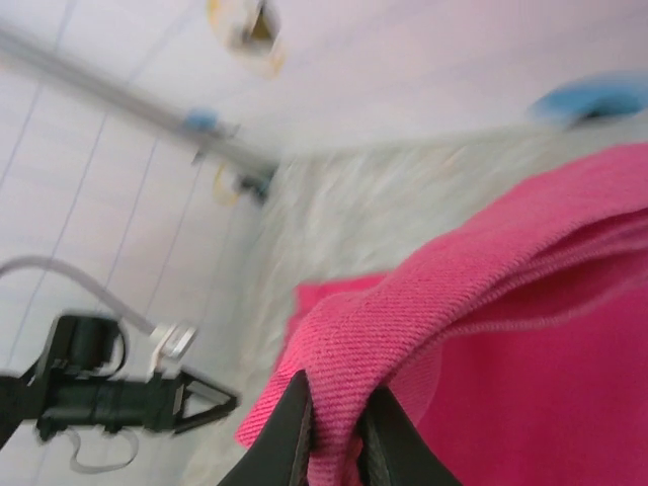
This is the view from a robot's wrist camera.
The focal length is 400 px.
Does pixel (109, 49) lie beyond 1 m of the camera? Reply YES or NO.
NO.
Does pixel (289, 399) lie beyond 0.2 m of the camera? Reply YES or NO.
NO.
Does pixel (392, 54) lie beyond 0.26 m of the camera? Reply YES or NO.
YES.
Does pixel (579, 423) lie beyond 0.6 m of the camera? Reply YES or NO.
NO.
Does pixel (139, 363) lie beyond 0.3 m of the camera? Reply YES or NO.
YES.
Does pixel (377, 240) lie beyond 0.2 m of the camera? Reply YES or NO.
YES.
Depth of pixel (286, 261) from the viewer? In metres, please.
0.637 m.
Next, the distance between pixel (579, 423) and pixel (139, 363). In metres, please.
0.647 m.
